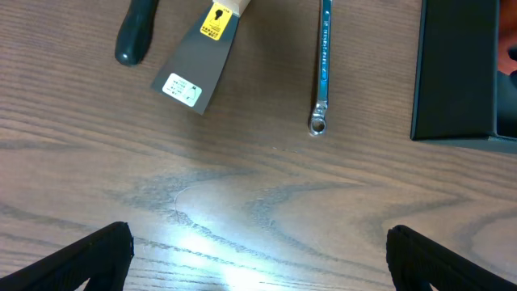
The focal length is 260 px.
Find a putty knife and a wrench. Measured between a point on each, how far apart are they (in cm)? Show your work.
Putty knife: at (187, 78), depth ≈ 22.6 cm
Wrench: at (318, 124), depth ≈ 24.2 cm
Gap in the image plane ≈ 12.2 cm
Depth gap = 24.2 − 22.6 = 1.6 cm
Distance = √(gap in the image plane² + depth gap²) = √(12.2² + 1.6²) = 12.3 cm
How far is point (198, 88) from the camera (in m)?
0.23
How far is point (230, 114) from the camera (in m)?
0.24
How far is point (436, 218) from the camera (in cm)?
25.6
